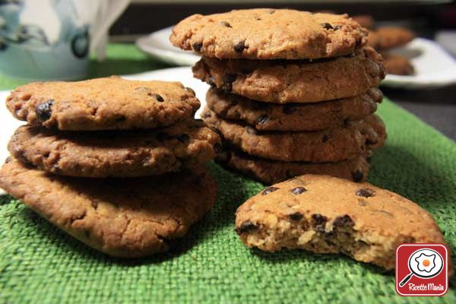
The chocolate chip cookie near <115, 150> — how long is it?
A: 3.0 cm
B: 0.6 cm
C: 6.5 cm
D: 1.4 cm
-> C: 6.5 cm
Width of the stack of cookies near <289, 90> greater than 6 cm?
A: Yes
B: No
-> A: Yes
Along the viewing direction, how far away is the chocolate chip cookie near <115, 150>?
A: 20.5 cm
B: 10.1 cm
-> A: 20.5 cm
